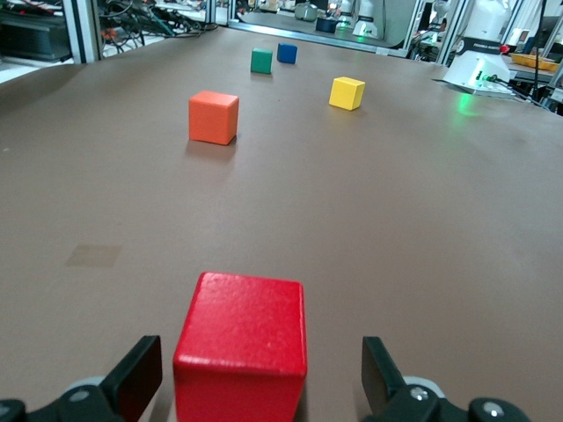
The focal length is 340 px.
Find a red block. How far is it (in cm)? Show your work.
Position in the image: (241, 349)
Edges: (177, 347), (305, 347)
Size in pixels = 305 - 177 = 128 px
Real size: about 5.0 cm
Depth = focal length * real size / size in pixels = 340 * 5.0 / 128 = 13.3 cm
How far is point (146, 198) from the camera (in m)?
0.292
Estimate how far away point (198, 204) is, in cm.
29.6
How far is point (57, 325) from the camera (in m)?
0.177
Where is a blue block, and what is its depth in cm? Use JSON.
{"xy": [286, 50], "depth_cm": 103.7}
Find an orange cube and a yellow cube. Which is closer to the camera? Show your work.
Orange cube: at (214, 110), depth: about 39.3 cm
Yellow cube: at (347, 92), depth: about 64.9 cm
Depths: 39.3 < 64.9
Closer: orange cube
